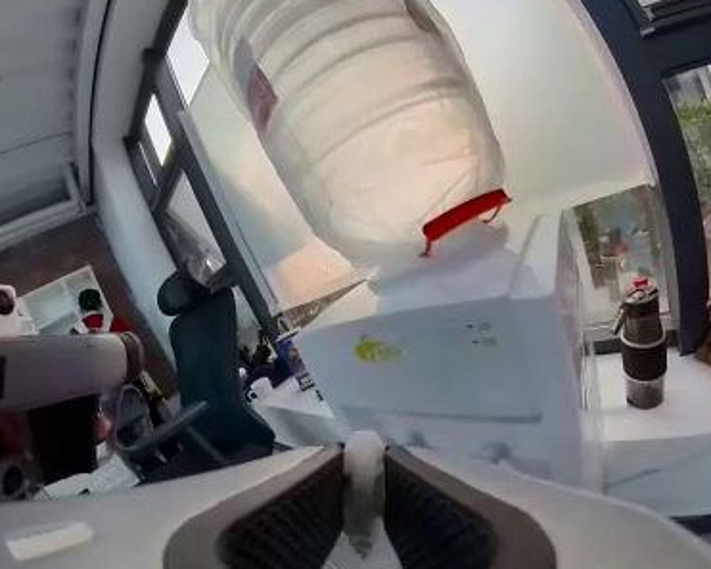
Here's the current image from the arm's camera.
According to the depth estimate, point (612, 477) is 38.9 cm from the camera.
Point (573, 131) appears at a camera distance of 55.6 cm.
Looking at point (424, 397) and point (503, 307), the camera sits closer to point (503, 307).
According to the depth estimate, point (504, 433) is 20.5 cm from the camera.
